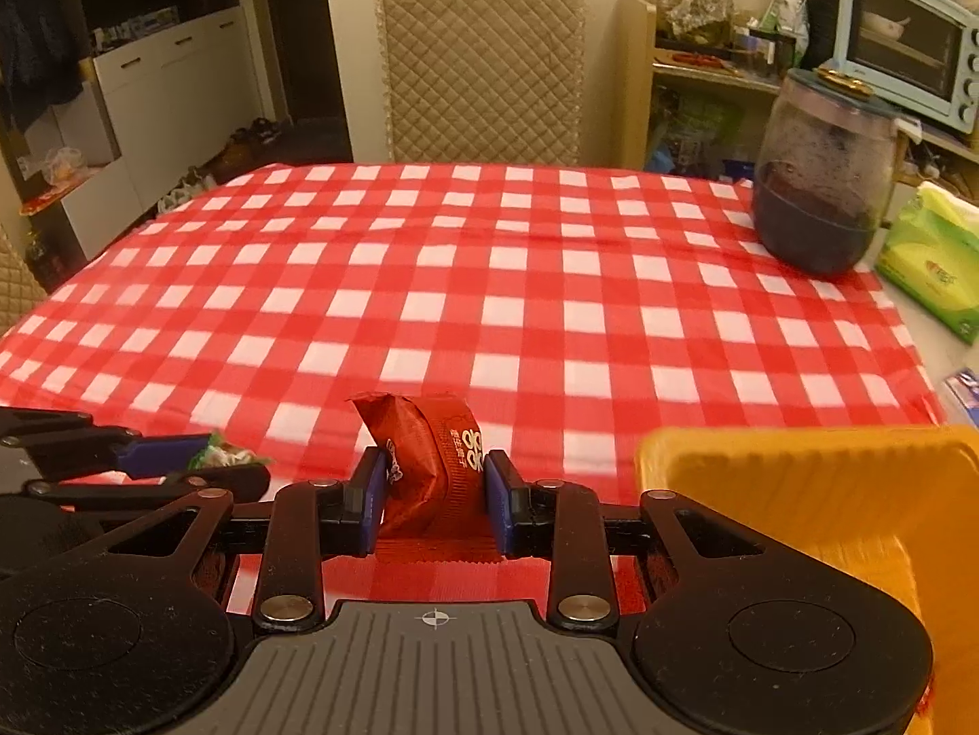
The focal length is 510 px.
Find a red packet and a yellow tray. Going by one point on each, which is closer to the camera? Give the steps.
Red packet: at (434, 515), depth ≈ 12.4 cm
Yellow tray: at (803, 478), depth ≈ 16.8 cm
Compare the depths: 12.4 < 16.8
Closer to the camera: red packet
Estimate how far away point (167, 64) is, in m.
1.96
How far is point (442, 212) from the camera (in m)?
0.45
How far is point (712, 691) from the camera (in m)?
0.04
